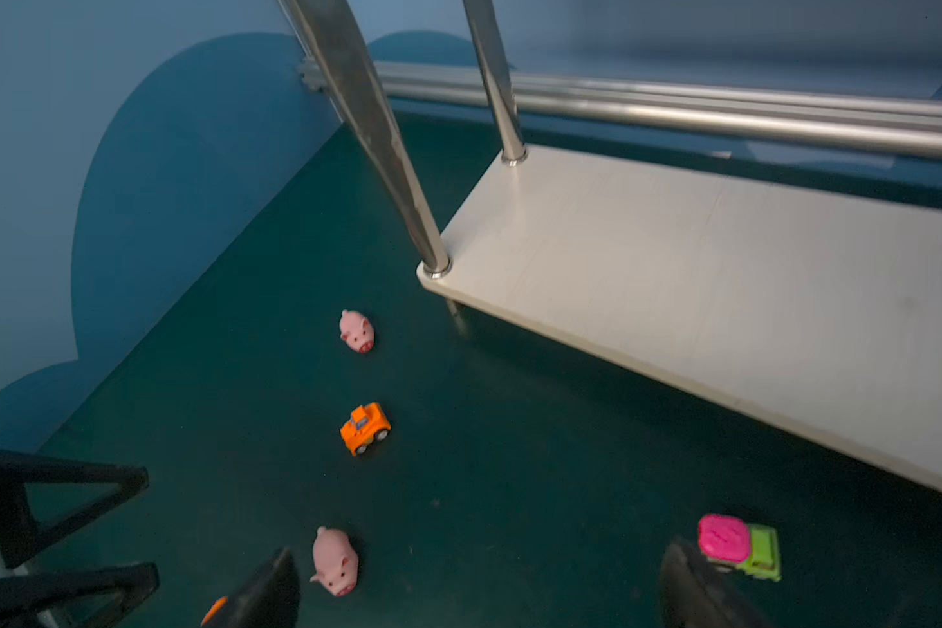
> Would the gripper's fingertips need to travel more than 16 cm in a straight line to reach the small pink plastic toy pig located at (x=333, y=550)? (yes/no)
Yes.
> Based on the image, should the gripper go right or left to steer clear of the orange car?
Right.
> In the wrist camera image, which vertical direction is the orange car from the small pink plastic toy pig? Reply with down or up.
Up.
